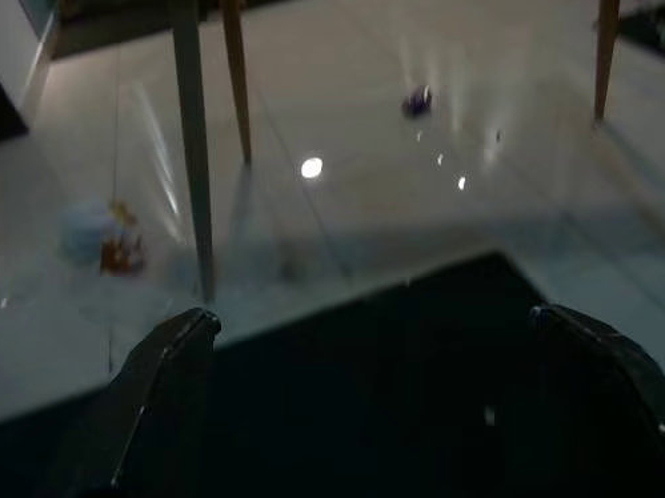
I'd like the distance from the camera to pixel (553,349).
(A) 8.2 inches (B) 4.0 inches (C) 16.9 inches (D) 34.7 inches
B
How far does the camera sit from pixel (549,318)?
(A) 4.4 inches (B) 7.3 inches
A
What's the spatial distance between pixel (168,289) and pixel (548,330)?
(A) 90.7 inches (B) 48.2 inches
B
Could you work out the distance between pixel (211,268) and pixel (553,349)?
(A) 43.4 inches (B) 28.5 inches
A
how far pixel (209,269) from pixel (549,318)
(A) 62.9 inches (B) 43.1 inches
B
